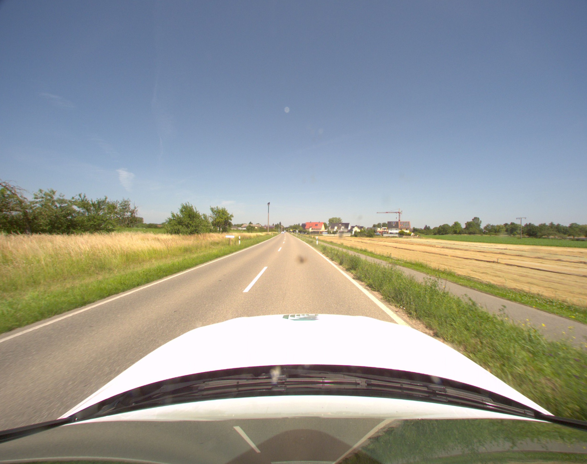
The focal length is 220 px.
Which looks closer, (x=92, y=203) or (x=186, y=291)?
(x=186, y=291)

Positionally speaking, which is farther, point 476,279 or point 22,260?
point 476,279

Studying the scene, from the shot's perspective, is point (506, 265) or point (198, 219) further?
point (198, 219)

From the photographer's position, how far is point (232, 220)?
39.8 meters

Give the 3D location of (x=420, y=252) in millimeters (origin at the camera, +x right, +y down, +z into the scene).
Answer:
(15115, 2690, 26907)

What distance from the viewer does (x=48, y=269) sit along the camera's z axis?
7.64 m

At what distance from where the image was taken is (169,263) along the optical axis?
1103 centimetres

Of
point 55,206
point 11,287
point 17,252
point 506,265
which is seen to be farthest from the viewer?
point 55,206

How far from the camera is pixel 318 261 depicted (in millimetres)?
11273

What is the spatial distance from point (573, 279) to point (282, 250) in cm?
1753

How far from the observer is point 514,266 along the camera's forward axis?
16.6 metres

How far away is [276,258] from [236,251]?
6.02m

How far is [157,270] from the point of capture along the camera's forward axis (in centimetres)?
801

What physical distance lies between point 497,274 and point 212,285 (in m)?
15.3

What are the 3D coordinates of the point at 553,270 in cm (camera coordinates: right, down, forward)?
(1810, 276, 1556)

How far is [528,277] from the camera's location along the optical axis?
12.6m

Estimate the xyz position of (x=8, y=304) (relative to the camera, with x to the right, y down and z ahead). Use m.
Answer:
(-5.74, 1.45, 4.36)

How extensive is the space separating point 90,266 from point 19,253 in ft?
7.31

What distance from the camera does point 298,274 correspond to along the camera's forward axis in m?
7.83

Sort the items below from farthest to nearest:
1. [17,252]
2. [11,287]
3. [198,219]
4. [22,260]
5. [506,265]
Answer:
[198,219]
[506,265]
[17,252]
[22,260]
[11,287]

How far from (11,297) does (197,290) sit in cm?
457

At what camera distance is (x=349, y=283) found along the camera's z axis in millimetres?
6390

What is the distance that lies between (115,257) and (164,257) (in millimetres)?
2802
